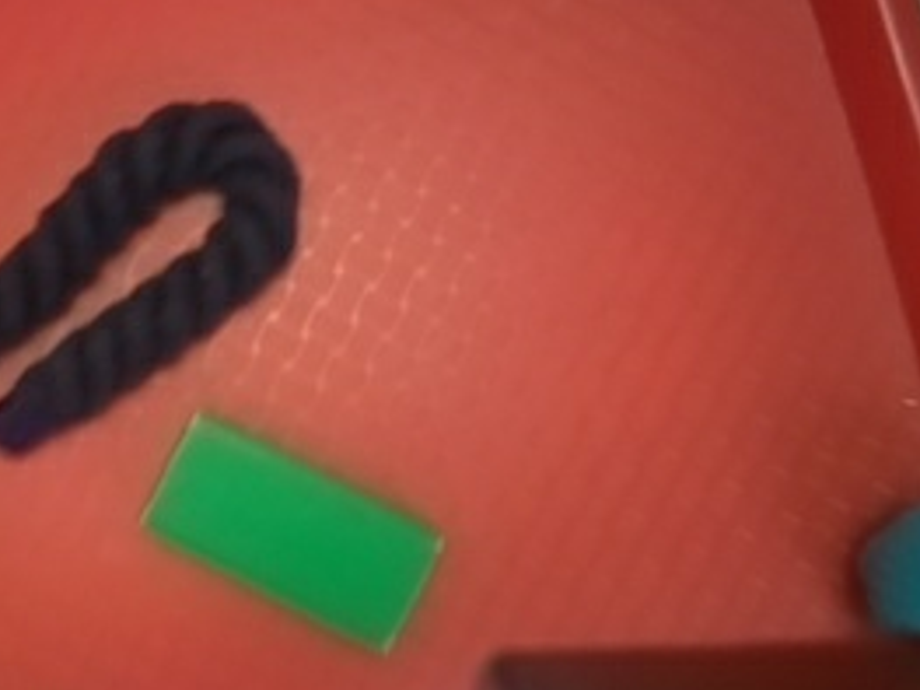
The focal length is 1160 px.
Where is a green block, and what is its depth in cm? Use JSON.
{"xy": [250, 509], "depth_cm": 24.7}
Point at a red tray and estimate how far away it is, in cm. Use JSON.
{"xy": [638, 299], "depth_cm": 26.1}
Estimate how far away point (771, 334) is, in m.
0.262
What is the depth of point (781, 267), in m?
0.262
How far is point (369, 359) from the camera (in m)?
0.260
